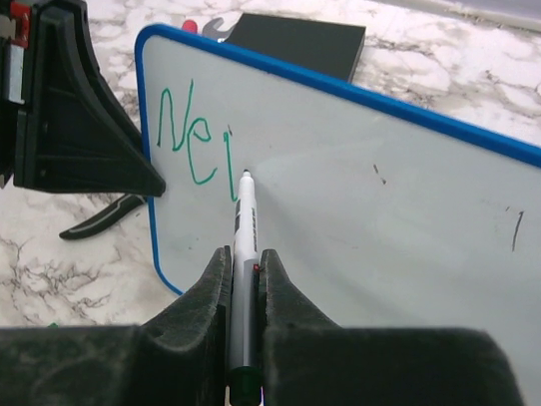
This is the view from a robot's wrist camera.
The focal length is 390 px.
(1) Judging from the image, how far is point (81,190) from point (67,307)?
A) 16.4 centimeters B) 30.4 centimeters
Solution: A
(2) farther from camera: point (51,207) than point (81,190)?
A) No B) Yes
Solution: B
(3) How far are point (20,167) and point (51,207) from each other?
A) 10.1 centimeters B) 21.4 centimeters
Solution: B
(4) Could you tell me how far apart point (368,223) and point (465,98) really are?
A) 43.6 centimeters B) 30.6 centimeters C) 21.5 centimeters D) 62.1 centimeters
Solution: B
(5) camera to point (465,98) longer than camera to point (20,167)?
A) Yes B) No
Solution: A
